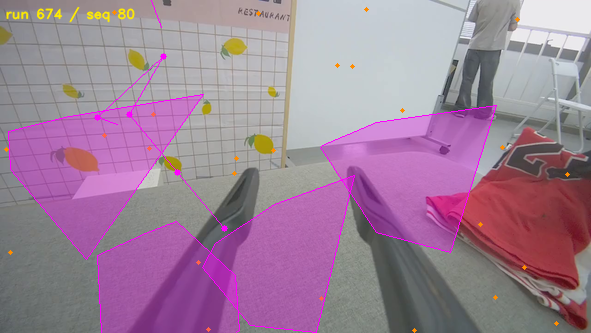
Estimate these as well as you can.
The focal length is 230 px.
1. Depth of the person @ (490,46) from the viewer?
203.0 cm
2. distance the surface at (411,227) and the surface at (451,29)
155.1 cm
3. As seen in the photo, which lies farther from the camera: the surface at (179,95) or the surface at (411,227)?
the surface at (179,95)
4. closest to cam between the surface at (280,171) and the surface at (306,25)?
the surface at (280,171)
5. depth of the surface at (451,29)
131.3 cm
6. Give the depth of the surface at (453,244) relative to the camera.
27.2 cm
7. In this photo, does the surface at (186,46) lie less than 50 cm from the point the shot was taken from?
no
